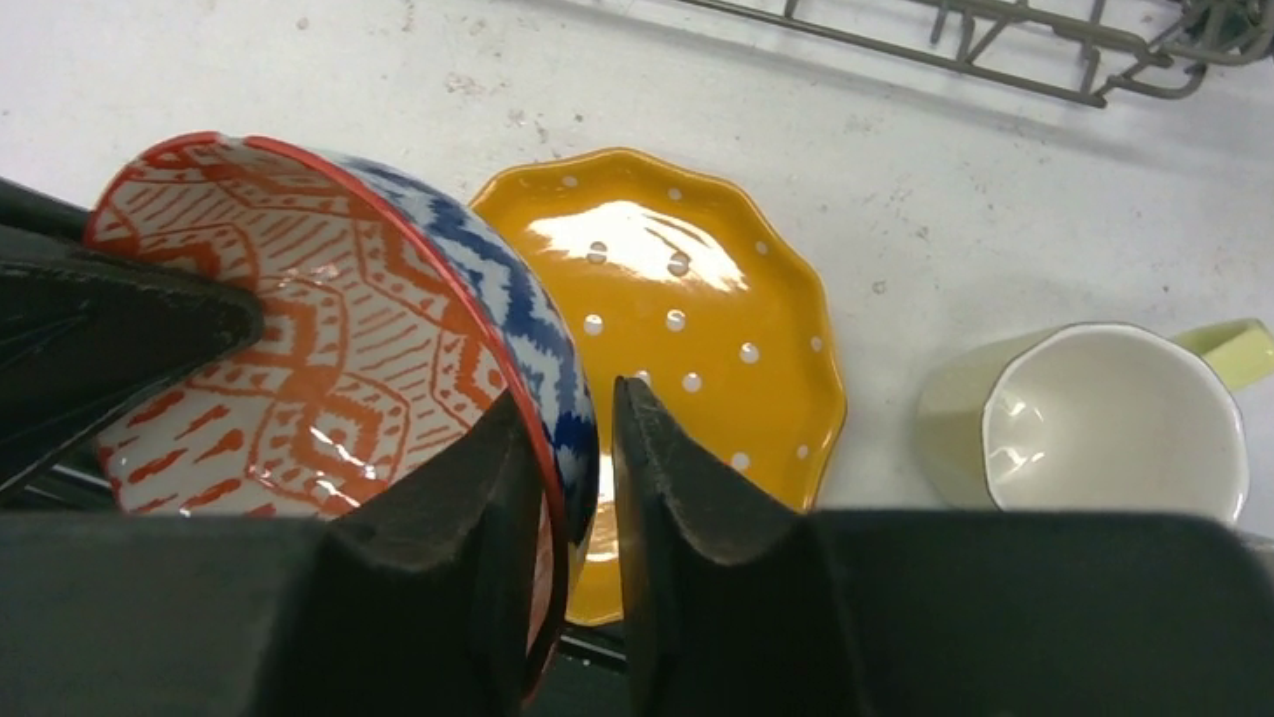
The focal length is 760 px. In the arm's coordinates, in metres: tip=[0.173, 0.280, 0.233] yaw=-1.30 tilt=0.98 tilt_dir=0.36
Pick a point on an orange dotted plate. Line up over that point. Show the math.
Orange dotted plate: at (687, 296)
Spot straight below the gripper: (576, 389)
Offset right in the image ≈ 0.021 m
Offset up in the image ≈ 0.036 m
Image right, in the arm's axes = (cos(yaw), sin(yaw)) = (cos(-1.30), sin(-1.30)) = (0.267, -0.964)
Image up, in the arm's axes = (-sin(yaw), cos(yaw)) = (0.964, 0.267)
Move = offset right × image right + offset up × image up = 0.021 × (0.267, -0.964) + 0.036 × (0.964, 0.267) = (0.040, -0.011) m
New position = tip + move = (0.173, 0.280) + (0.040, -0.011) = (0.213, 0.269) m
Distance to move = √(0.040² + (-0.011)²) = 0.041 m
Lined up before moving (within 0.02 m)? 0.041 ≥ 0.02, so no
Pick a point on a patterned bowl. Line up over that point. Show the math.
Patterned bowl: at (415, 324)
Spot straight below the gripper: (576, 389)
Offset right in the image ≈ -0.038 m
Offset up in the image ≈ 0.014 m
Image right, in the arm's axes = (cos(yaw), sin(yaw)) = (cos(-1.30), sin(-1.30)) = (0.267, -0.964)
Image up, in the arm's axes = (-sin(yaw), cos(yaw)) = (0.964, 0.267)
Move = offset right × image right + offset up × image up = -0.038 × (0.267, -0.964) + 0.014 × (0.964, 0.267) = (0.003, 0.040) m
New position = tip + move = (0.173, 0.280) + (0.003, 0.040) = (0.176, 0.320) m
Distance to move = √(0.003² + 0.040²) = 0.040 m
Lined up before moving (within 0.02 m)? 0.040 ≥ 0.02, so no
